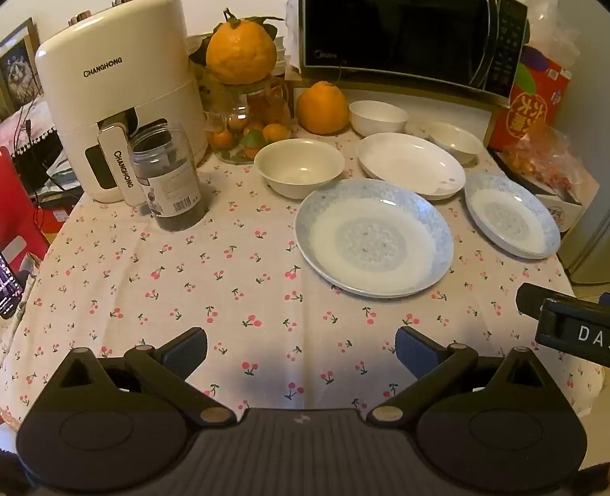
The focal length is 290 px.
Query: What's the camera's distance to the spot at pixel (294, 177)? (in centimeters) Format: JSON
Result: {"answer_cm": 40.5}
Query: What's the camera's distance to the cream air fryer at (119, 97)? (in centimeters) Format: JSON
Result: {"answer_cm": 27.3}
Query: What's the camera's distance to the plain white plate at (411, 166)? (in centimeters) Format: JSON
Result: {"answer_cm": 44.3}
